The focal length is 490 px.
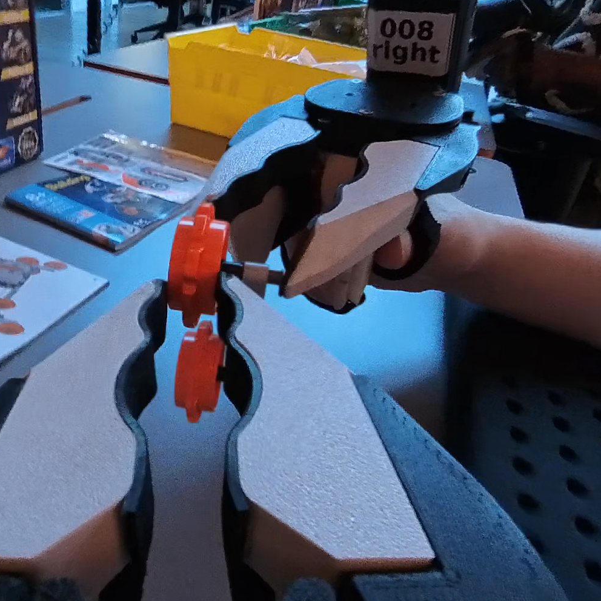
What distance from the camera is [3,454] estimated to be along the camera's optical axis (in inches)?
2.72

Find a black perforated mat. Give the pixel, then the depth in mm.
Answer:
[558, 468], 262 mm

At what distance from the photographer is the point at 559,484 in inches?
9.99

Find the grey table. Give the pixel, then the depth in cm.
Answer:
(388, 342), 35.2 cm

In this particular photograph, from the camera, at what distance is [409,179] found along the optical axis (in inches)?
7.60

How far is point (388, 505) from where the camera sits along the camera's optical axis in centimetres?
7.3

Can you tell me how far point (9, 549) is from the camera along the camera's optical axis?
5.6cm

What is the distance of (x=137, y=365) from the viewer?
0.311 ft

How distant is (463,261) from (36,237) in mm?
305

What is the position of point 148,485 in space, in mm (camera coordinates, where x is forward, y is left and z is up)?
(75, 25, -30)

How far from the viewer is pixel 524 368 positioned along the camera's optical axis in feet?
1.075

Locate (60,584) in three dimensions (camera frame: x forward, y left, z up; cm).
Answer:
(5.3, 3.0, -3.5)

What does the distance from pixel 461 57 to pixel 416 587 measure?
0.247 meters

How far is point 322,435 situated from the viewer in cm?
8.4
